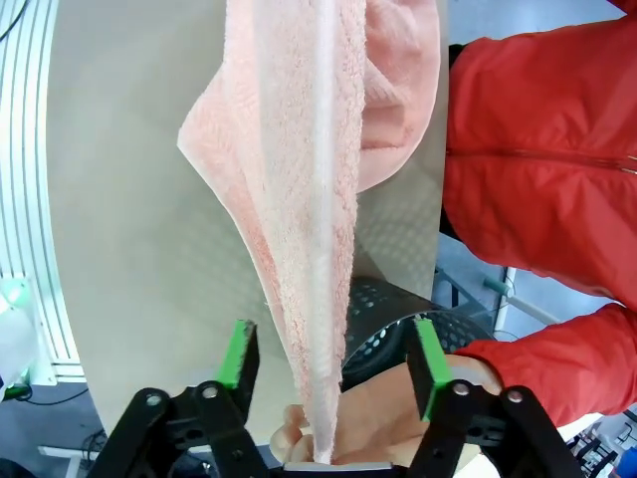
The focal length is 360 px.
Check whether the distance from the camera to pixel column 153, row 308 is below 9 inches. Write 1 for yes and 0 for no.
0

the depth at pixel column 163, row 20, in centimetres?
About 37.9 centimetres.

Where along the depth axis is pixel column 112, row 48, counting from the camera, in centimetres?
It's roughly 36.9 centimetres from the lens.

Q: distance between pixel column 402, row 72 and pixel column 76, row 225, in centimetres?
I get 51.4 centimetres.

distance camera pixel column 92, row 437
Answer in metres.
Approximately 1.447 metres.

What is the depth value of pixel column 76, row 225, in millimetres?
About 415 millimetres from the camera.

